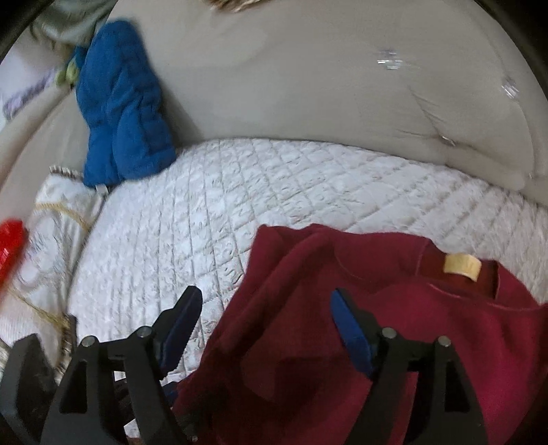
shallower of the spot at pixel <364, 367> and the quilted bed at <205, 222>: The spot at pixel <364, 367>
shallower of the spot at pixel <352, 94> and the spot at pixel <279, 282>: The spot at pixel <279, 282>
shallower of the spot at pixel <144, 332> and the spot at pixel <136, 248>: The spot at pixel <144, 332>
